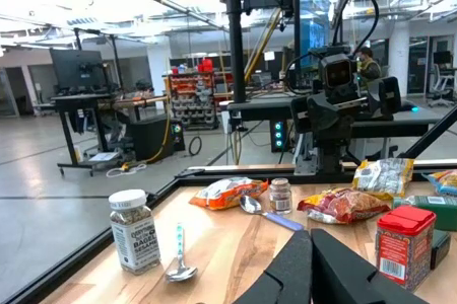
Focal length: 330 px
Prompt: To group a napkin with the lid near <127, 199>, which side of the photo, left or right, should it be placed on?
A: left
B: right
Response: A

Prompt: If a marble started at the small spice jar near <131, 218> and rolled straight toward the left edge of the photo, would it cross the photo's centre line?
A: yes
B: no
Response: B

Prompt: Quick one, camera's view: which side of the small spice jar near <131, 218> is farther from the gripper, right or left?
A: right
B: left
Response: B

